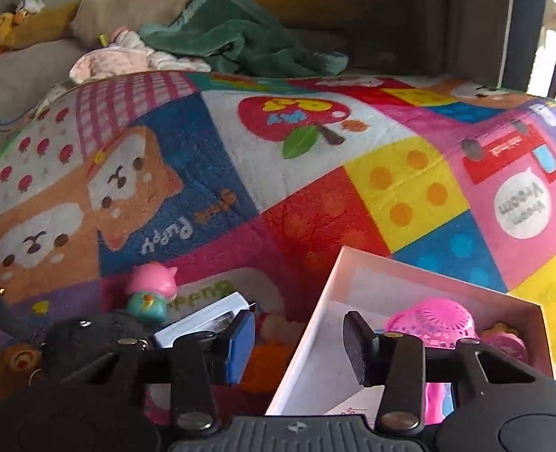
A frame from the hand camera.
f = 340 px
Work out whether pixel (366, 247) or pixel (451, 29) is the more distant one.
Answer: Pixel (451, 29)
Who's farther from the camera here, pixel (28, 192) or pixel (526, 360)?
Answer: Pixel (28, 192)
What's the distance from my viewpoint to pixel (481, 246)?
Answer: About 0.315 metres
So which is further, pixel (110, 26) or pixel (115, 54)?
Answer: Pixel (110, 26)
